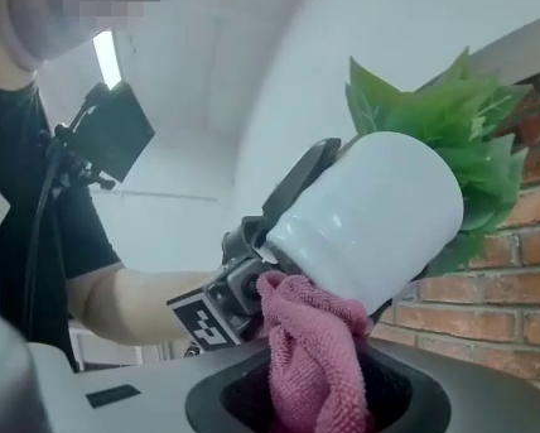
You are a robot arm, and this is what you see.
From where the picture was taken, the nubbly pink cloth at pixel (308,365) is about 6 centimetres away.
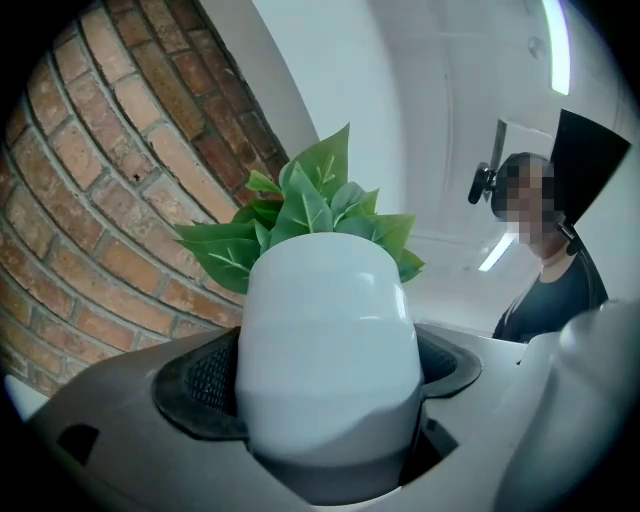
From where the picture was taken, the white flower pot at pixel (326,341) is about 5 centimetres away.
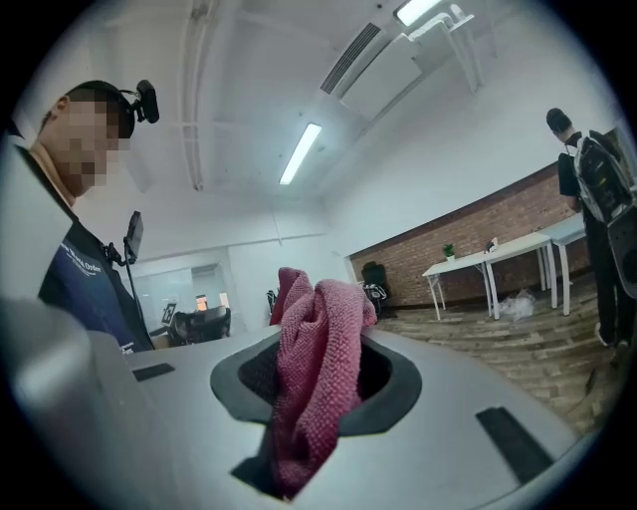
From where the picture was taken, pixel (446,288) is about 202 centimetres away.
